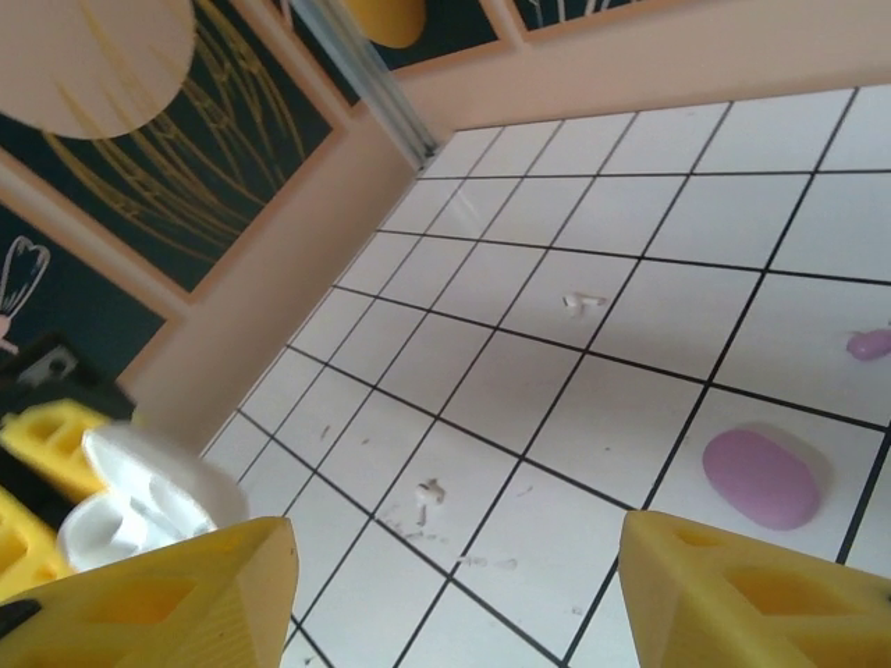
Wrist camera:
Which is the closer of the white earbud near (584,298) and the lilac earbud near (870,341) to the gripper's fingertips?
lilac earbud

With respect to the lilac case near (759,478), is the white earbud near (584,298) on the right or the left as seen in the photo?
left

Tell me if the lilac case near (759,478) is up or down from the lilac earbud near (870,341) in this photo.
down

